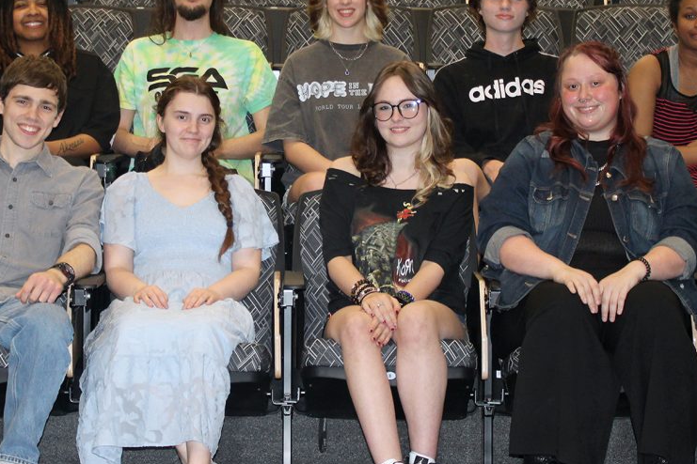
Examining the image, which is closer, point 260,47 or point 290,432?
point 290,432

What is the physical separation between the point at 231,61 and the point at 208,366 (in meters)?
1.42

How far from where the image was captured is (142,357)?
8.68ft

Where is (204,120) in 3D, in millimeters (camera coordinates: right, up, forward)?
(-382, 296, 2998)

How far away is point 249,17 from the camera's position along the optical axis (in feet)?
14.0

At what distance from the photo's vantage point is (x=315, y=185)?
10.7 feet

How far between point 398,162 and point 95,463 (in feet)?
3.60

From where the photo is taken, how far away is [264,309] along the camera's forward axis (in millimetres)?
3039

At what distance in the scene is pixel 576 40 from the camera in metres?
4.27

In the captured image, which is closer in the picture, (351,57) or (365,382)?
(365,382)

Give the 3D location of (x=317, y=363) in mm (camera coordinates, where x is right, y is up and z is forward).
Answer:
(-75, -319, 2736)

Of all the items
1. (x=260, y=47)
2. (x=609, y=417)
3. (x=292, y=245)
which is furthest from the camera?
(x=260, y=47)

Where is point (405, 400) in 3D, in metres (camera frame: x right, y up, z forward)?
(0.13, -0.40, 2.67)

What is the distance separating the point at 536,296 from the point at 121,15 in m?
2.27

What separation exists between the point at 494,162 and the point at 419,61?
110cm

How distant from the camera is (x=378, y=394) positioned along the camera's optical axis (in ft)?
8.65

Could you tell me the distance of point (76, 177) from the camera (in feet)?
9.99

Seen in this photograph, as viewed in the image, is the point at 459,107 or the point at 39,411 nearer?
the point at 39,411

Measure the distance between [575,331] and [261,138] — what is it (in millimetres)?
1390

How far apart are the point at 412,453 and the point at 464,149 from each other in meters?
1.09

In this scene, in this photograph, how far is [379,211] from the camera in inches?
117

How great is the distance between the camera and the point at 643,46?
169 inches

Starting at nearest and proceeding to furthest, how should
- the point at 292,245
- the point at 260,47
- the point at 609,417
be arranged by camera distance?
the point at 609,417 < the point at 292,245 < the point at 260,47
